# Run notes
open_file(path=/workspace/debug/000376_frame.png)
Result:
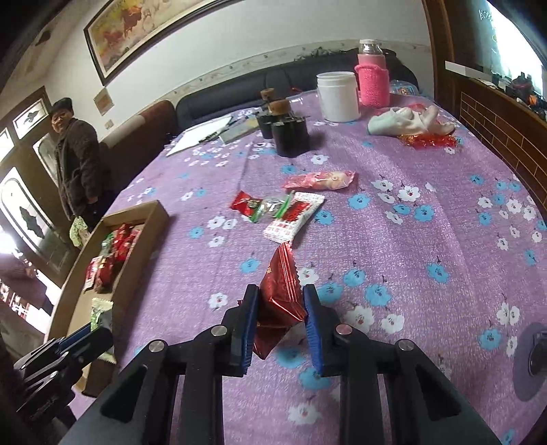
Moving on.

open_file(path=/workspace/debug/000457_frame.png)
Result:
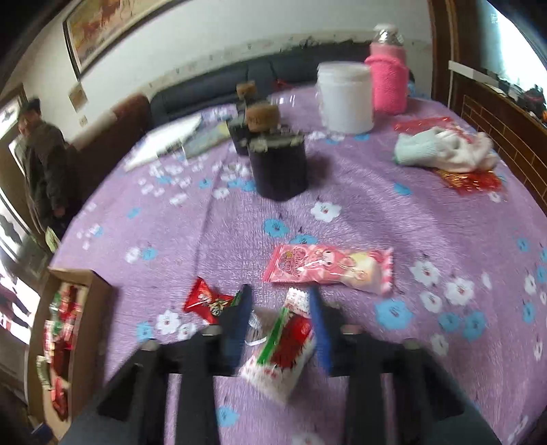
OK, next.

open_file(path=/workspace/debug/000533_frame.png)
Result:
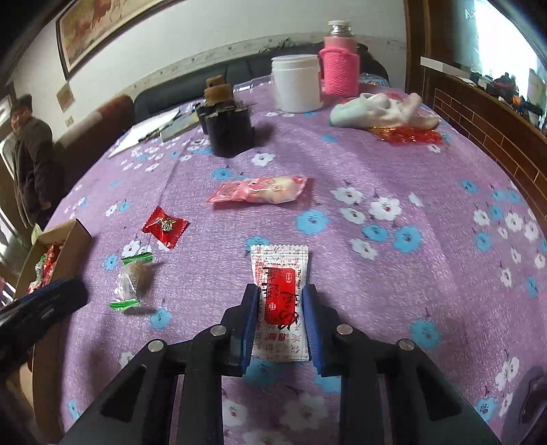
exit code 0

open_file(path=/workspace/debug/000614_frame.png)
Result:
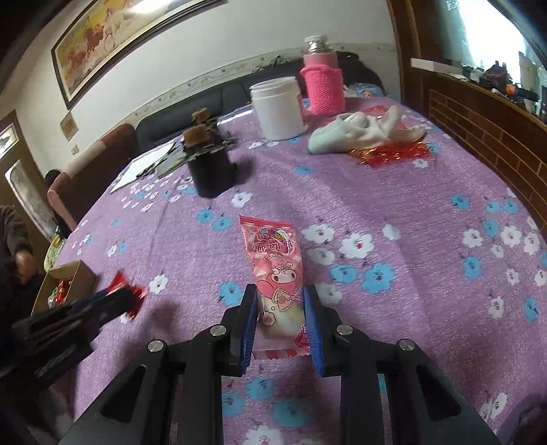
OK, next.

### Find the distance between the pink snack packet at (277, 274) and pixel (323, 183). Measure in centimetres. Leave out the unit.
12.9

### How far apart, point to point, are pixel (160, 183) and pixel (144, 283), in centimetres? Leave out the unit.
24.5

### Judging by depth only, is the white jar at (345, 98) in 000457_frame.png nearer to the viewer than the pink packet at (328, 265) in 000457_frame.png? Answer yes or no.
No.

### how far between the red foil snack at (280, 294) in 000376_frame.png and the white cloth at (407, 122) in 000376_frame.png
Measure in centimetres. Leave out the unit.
32.4

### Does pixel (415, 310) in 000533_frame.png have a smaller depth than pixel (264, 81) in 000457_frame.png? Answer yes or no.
Yes.

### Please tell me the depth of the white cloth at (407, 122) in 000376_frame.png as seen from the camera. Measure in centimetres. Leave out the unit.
25.1

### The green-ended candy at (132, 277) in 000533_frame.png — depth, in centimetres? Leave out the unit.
13.3

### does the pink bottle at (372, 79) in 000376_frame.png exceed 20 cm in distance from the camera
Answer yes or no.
Yes.

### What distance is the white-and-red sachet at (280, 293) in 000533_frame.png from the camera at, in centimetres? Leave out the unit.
12.1

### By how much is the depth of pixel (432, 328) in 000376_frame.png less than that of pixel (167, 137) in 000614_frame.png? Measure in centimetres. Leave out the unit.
112.5

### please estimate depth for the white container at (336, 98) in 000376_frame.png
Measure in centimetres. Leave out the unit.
33.6

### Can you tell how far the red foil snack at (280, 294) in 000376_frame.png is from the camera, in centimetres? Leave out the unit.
10.5

